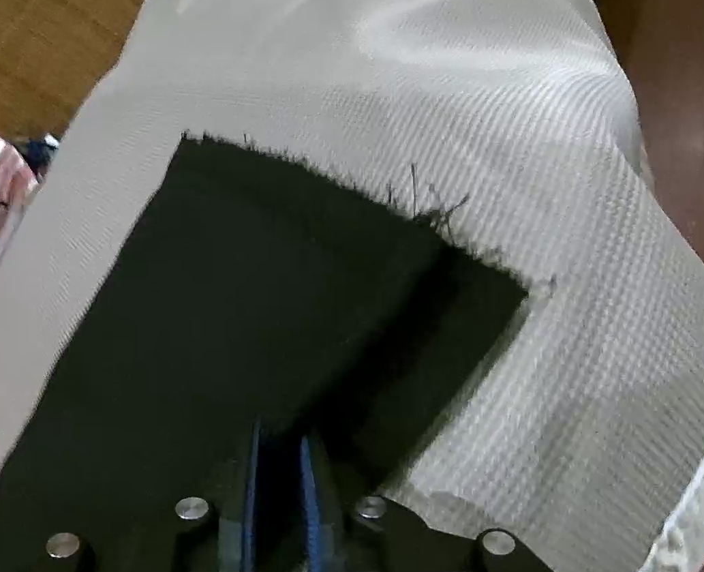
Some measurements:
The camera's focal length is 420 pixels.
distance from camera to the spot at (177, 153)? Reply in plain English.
It's about 22.4 centimetres away.
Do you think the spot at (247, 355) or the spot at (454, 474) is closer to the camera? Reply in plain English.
The spot at (454, 474) is the nearer one.
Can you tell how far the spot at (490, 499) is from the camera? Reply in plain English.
Maybe 9.9 centimetres.
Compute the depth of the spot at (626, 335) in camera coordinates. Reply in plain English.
The spot at (626, 335) sits about 9.9 centimetres away.
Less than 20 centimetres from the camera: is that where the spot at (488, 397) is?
Yep
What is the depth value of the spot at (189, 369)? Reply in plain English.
14.9 centimetres from the camera.
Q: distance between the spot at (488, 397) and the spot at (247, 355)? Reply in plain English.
approx 8.0 centimetres
